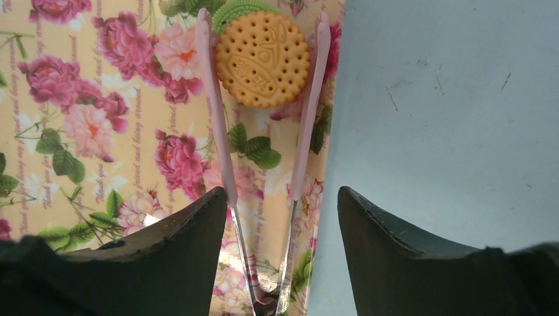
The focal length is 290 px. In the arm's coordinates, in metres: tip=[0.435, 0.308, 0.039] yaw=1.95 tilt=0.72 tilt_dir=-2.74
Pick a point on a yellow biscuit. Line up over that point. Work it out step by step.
Yellow biscuit: at (262, 55)
Going straight down, the gripper lands at: (282, 180)
Gap right in the picture ≈ -0.008 m
Gap up in the picture ≈ 0.070 m
Picture right, in the arm's axes = (cos(yaw), sin(yaw)) = (cos(1.95), sin(1.95)) = (-0.370, 0.929)
Picture up, in the arm's axes = (-sin(yaw), cos(yaw)) = (-0.929, -0.370)
Move = gap right × picture right + gap up × picture up = -0.008 × (-0.370, 0.929) + 0.070 × (-0.929, -0.370) = (-0.062, -0.033) m
Target = tip + move = (0.435, 0.308) + (-0.062, -0.033) = (0.373, 0.275) m
Length of the move = √((-0.062)² + (-0.033)²) = 0.070 m
Lined up before moving (within 0.02 m)? 0.070 ≥ 0.02, so no
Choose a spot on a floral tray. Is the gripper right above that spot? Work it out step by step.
Floral tray: at (107, 146)
Going straight down, the gripper lands at: (282, 180)
Gap right in the picture ≈ -0.106 m
Gap up in the picture ≈ 0.024 m
Picture right, in the arm's axes = (cos(yaw), sin(yaw)) = (cos(1.95), sin(1.95)) = (-0.370, 0.929)
Picture up, in the arm's axes = (-sin(yaw), cos(yaw)) = (-0.929, -0.370)
Move = gap right × picture right + gap up × picture up = -0.106 × (-0.370, 0.929) + 0.024 × (-0.929, -0.370) = (0.017, -0.107) m
Target = tip + move = (0.435, 0.308) + (0.017, -0.107) = (0.452, 0.201) m
Length of the move = √(0.017² + (-0.107)²) = 0.108 m
Lined up (within 0.02 m)? 0.108 ≥ 0.02, so no
